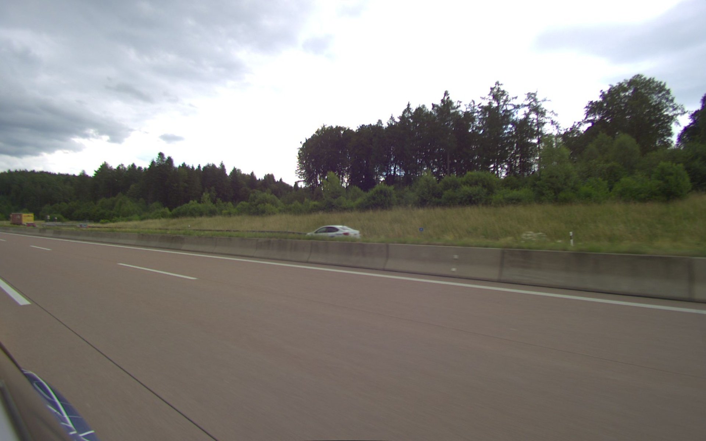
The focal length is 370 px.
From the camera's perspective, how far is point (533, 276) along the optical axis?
8.59 meters

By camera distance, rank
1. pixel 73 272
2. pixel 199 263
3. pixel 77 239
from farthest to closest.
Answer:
1. pixel 77 239
2. pixel 199 263
3. pixel 73 272

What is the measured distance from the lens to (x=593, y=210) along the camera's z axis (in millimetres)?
30689

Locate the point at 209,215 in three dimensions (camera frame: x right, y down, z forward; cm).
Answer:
(-2751, -66, 7331)

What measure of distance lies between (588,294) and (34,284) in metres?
13.0

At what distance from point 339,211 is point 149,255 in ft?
113

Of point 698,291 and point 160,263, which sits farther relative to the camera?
point 160,263

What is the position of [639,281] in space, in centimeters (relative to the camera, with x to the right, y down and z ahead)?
(582, 120, 731)

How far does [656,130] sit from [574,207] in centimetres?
5810

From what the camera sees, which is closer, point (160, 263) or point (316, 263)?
point (316, 263)

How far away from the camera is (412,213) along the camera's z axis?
1647 inches

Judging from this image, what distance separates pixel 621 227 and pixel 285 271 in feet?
86.2

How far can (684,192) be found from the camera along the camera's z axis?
92.3 feet

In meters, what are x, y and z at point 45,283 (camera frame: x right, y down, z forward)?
(-7.79, 1.62, 9.44)

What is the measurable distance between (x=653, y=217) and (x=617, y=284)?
2521 centimetres

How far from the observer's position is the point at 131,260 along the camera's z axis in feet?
52.8

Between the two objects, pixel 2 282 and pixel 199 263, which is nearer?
pixel 2 282

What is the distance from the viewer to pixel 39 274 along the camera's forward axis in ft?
37.4

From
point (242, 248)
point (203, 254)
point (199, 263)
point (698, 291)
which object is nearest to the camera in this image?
point (698, 291)

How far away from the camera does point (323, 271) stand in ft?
37.3

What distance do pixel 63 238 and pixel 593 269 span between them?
4628 cm

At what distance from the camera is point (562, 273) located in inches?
324

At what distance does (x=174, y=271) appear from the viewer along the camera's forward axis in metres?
11.9
